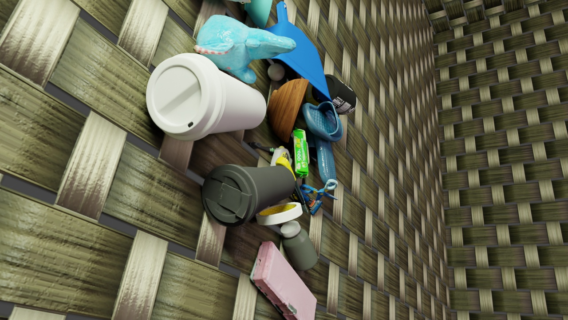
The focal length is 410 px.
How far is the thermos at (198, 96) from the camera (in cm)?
69.0
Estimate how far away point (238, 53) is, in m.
0.685
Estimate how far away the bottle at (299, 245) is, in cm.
90.4
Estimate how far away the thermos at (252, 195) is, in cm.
76.8
